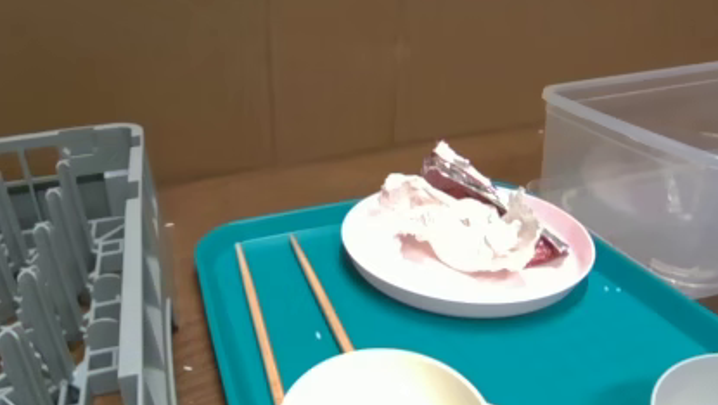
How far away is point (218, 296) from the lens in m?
0.400

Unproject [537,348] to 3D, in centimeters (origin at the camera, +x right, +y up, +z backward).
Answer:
(11.0, -9.2, -36.2)

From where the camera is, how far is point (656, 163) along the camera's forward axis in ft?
1.338

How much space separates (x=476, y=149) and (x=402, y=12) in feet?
0.576

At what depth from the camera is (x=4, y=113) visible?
0.508 metres

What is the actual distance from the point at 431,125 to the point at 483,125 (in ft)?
0.234

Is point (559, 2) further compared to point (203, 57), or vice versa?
point (559, 2)

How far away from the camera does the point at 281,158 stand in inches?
25.13

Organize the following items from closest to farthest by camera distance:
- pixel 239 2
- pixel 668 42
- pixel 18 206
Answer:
pixel 18 206
pixel 239 2
pixel 668 42

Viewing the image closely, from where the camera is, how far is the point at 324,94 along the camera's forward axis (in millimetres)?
625

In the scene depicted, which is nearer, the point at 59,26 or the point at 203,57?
the point at 59,26

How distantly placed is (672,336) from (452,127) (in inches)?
15.09

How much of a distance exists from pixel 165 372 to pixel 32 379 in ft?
0.204

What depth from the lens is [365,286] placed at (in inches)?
16.52

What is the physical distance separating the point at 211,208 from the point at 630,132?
359 millimetres

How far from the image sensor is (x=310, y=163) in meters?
0.647

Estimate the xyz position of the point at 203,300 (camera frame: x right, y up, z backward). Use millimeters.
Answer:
(-110, -69, -383)

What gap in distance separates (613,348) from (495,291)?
0.265 ft

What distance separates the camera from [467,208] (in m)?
0.457

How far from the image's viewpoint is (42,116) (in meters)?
0.523

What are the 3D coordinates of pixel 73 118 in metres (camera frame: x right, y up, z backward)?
(-0.285, 0.085, -0.535)

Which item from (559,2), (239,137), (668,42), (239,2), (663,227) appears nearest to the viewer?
(663,227)

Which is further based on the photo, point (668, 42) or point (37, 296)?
point (668, 42)
